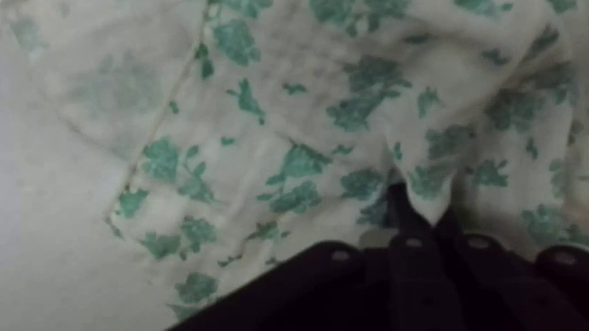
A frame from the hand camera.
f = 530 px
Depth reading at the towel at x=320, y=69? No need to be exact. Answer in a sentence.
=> I'd say 15 centimetres.
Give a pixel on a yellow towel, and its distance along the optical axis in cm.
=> I don't see any yellow towel in this image.
